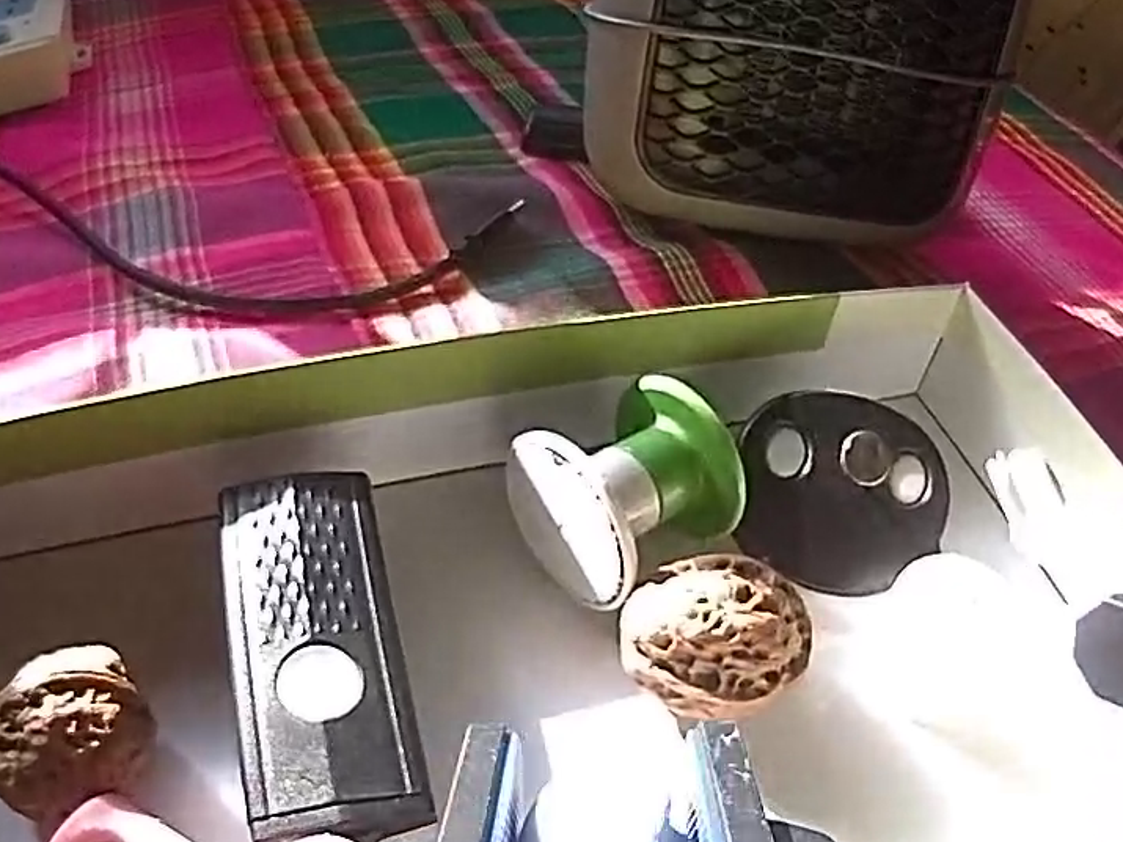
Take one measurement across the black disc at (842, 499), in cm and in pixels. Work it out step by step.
True size ≈ 4.0 cm
Opposite edges: (838, 597), (847, 395)
Size in the image = √((847 − 838)² + (597 − 395)²) = 202 px
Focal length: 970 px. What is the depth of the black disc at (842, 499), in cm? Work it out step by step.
Depth = focal length × true size ÷ size in the image = 970 × 4.0 ÷ 202 = 19.2 cm
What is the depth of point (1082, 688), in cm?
18.0
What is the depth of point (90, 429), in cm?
15.2
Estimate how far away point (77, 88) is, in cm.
29.6
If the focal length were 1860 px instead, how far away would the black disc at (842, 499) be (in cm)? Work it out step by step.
Depth = focal length × true size ÷ size in the image = 1860 × 4.0 ÷ 202 = 36.8 cm
